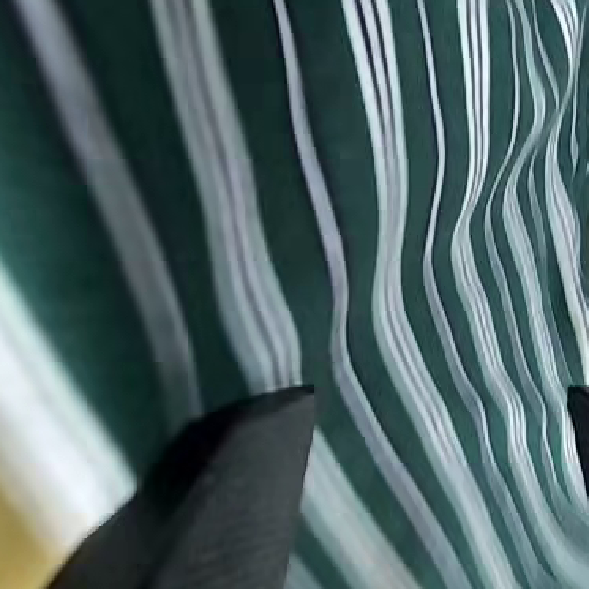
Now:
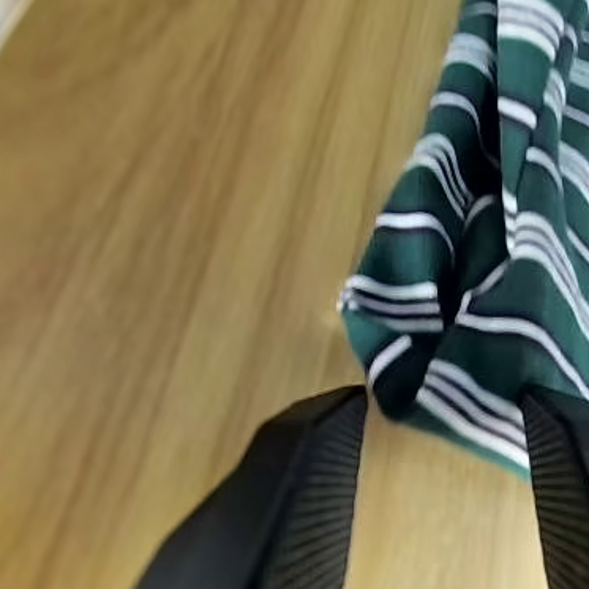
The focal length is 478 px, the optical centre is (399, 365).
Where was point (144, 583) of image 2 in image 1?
on the gripper
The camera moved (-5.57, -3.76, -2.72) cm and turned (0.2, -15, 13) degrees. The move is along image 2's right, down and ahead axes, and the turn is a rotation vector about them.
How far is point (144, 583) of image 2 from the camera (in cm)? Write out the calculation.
In image 1: it moves with the camera, so can't triangulate
Depth ≈ 5.6 cm
